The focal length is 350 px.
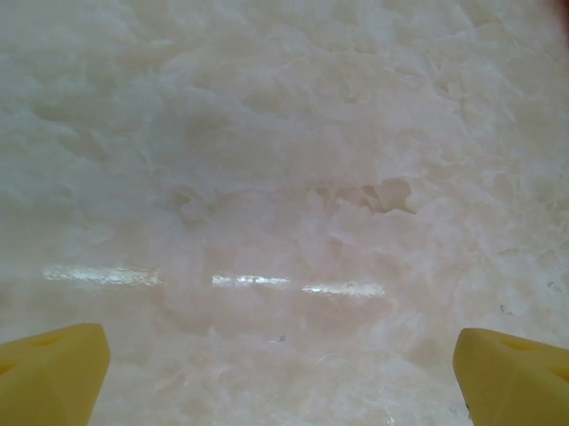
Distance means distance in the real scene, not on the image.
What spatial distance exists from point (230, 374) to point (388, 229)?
14.6 centimetres

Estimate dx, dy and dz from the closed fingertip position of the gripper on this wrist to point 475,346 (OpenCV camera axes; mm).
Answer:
(47, -2, -9)

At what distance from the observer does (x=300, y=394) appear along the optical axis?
0.22 meters

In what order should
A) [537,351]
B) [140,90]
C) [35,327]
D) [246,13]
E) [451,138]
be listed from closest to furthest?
[537,351]
[35,327]
[140,90]
[246,13]
[451,138]

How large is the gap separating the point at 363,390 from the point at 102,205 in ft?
0.68

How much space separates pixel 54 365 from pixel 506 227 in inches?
12.31

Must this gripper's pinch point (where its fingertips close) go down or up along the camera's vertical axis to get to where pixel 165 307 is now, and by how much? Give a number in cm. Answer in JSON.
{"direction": "down", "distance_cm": 2.1}

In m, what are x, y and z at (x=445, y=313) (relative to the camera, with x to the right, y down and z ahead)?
(0.123, 0.072, 0.256)

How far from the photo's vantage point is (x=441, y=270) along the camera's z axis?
0.26m

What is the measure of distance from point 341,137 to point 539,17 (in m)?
0.25

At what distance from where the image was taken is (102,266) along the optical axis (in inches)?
8.12

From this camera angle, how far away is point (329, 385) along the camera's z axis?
0.23 m

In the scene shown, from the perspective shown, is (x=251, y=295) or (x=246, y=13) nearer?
(x=251, y=295)

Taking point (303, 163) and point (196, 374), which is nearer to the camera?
point (196, 374)

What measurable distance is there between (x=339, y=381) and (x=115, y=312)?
0.15m

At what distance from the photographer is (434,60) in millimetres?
288

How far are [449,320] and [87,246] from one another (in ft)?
0.83

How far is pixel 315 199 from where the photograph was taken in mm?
245

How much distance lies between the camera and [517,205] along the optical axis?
0.29 meters

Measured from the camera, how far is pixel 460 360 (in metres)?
0.09

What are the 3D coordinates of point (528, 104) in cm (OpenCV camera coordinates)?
(22.2, -10.0, 30.8)

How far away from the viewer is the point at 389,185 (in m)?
0.26

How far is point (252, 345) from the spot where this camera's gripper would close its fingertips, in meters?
0.14

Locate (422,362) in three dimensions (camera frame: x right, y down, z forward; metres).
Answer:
(0.102, 0.104, 0.246)

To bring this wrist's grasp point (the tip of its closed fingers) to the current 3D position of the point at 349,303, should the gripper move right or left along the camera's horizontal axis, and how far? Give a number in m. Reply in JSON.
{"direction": "right", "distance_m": 0.048}

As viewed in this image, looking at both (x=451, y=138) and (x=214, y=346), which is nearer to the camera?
(x=214, y=346)

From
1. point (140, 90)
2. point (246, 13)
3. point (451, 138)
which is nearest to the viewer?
point (140, 90)
